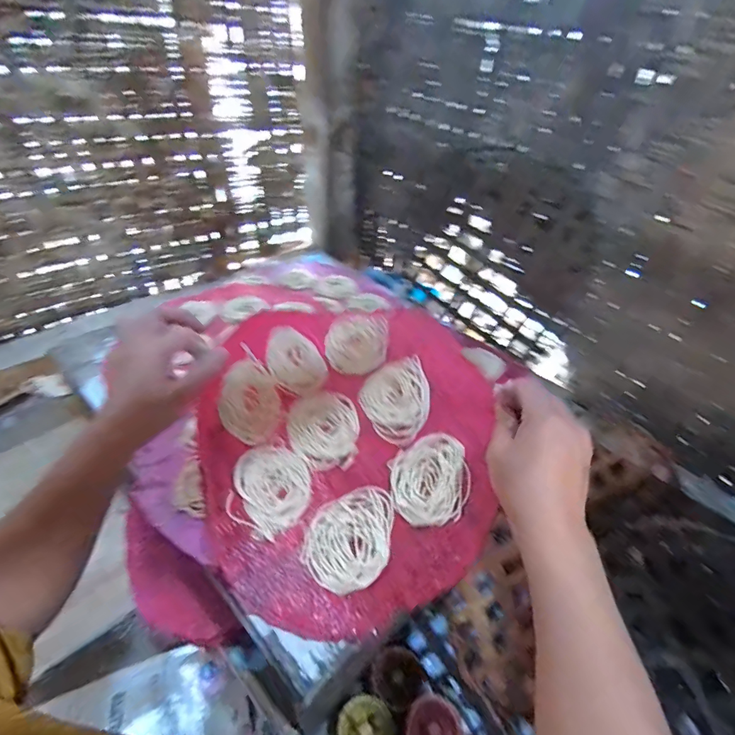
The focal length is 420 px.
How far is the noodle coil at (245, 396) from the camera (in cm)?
41.0
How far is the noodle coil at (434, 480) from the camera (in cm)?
37.8
